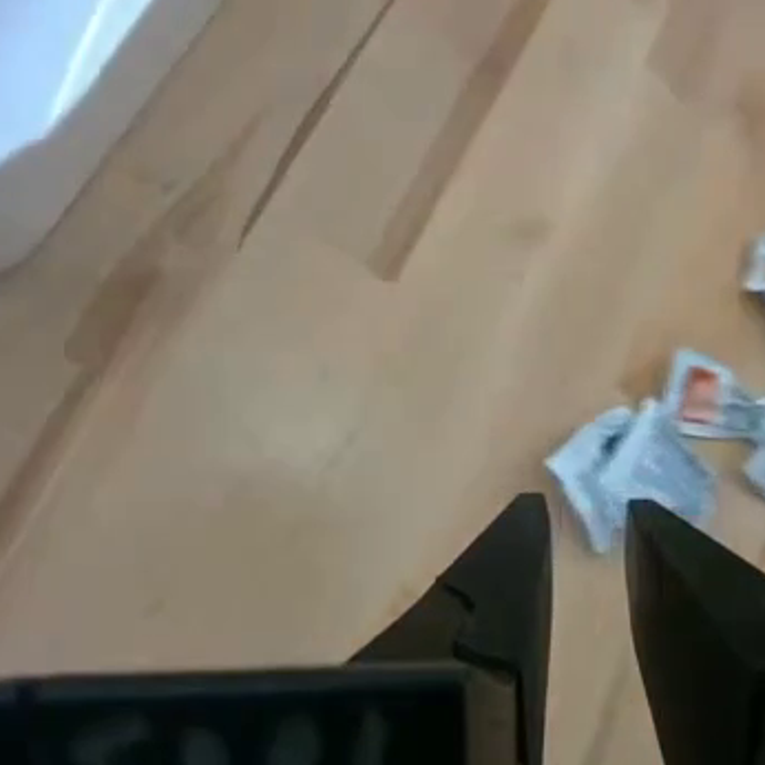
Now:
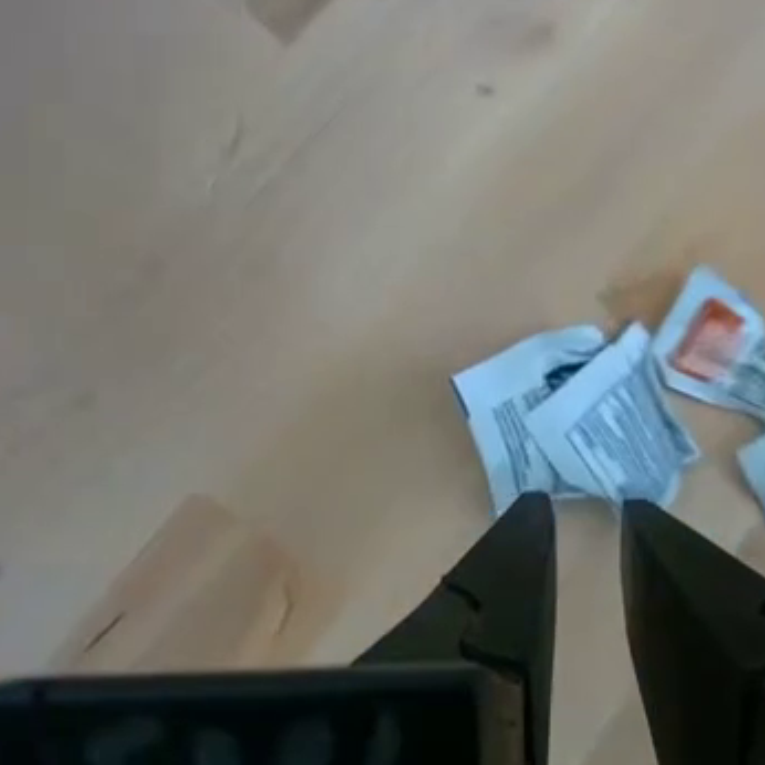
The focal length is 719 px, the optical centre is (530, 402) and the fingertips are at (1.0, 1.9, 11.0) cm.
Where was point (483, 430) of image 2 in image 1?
[574, 491]
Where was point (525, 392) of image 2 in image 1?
[592, 460]
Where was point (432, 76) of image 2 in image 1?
[483, 276]
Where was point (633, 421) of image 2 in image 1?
[666, 462]
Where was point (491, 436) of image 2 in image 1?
[581, 494]
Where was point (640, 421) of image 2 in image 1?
[670, 461]
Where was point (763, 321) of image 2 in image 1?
[731, 372]
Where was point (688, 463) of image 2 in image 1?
[711, 483]
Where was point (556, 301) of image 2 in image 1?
[591, 395]
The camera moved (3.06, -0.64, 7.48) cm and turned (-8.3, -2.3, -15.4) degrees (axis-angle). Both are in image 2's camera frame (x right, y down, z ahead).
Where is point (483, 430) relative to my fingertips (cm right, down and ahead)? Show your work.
Match in image 1: (574, 491)
Lens distortion: small
Corrected for the turn = (574, 491) rotated by (8.3, 2.3, 15.4) degrees = (591, 400)
Parallax in x = 591 - 483 = 108 px
Pixels from centre = 591 - 530 = 61 px
Depth = (focal length * move right - pixels from centre * move ahead) / parallax = (719 * 3.06 - 61 * 7.48) / 108 = (2200.14 - 456.28) / 108 = 1743.86 / 108 = 16.1 cm
Right of the camera = (x - centre x) * depth / focal length = (483 - 530) * 16.1 / 719 = -1.1 cm
Down from the camera = (y - centre y) * depth / focal length = (430 - 402) * 16.1 / 719 = 0.6 cm
Offset = (right, down, depth) - fingertips = (-1.1, 0.6, 16.1) - (1.0, 1.9, 11.0) = (-2.1, -1.3, 5.1) cm
Would closing now pinch that exact spot? no
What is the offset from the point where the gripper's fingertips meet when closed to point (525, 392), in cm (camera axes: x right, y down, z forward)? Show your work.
Match in image 1: (592, 460)
Lens distortion: small
Corrected for the turn = (592, 460) rotated by (8.3, 2.3, 15.4) degrees = (617, 375)
Parallax in x = 617 - 525 = 92 px
Pixels from centre = 617 - 530 = 87 px
Depth = (focal length * move right - pixels from centre * move ahead) / parallax = (719 * 3.06 - 87 * 7.48) / 92 = (2200.14 - 650.76) / 92 = 1549.38 / 92 = 16.8 cm
Right of the camera = (x - centre x) * depth / focal length = (525 - 530) * 16.8 / 719 = -0.1 cm
Down from the camera = (y - centre y) * depth / focal length = (392 - 402) * 16.8 / 719 = -0.2 cm
Offset = (right, down, depth) - fingertips = (-0.1, -0.2, 16.8) - (1.0, 1.9, 11.0) = (-1.1, -2.1, 5.8) cm
Would closing now pinch that exact spot? no
